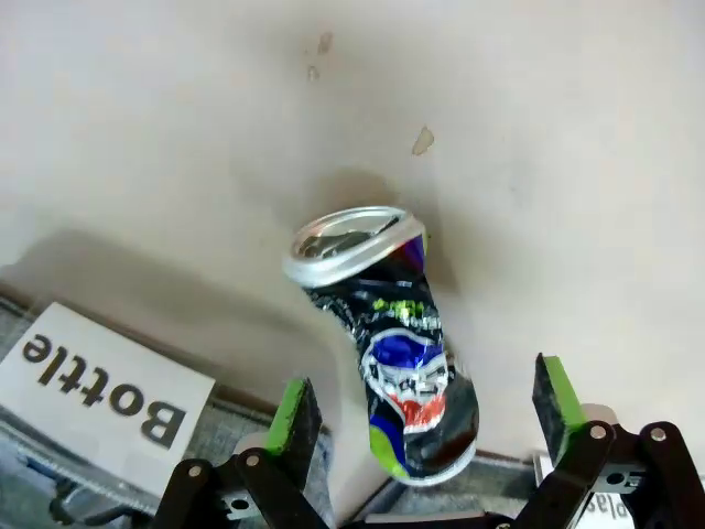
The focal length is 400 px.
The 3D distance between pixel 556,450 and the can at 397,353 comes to 7 centimetres.
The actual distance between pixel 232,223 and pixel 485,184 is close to 12 centimetres.
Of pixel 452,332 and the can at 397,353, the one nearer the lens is the can at 397,353.
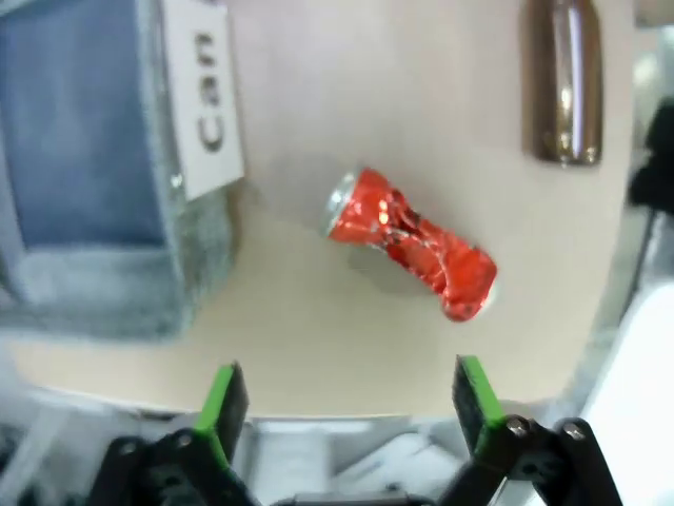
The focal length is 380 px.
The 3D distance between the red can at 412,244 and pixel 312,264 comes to 8 centimetres.
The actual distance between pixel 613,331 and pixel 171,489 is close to 46 centimetres.
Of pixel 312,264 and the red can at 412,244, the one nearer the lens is the red can at 412,244.
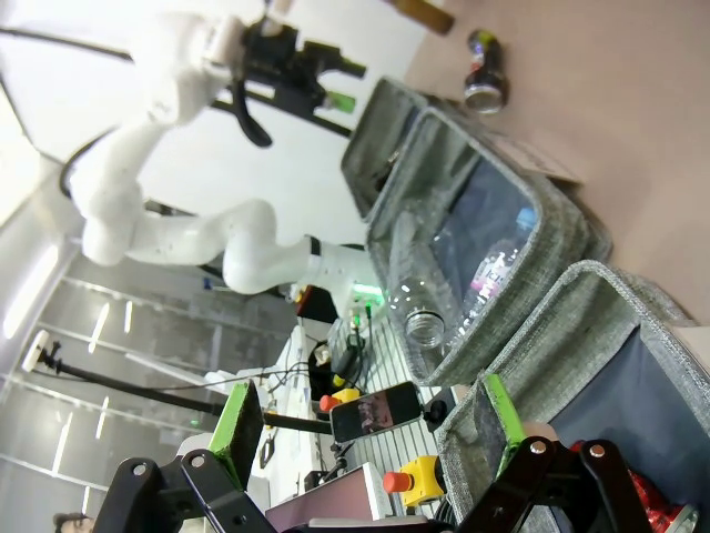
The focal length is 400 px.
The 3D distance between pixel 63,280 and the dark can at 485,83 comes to 356 centimetres.
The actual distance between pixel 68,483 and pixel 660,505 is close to 314 centimetres.
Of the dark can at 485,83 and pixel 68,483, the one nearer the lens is the dark can at 485,83.
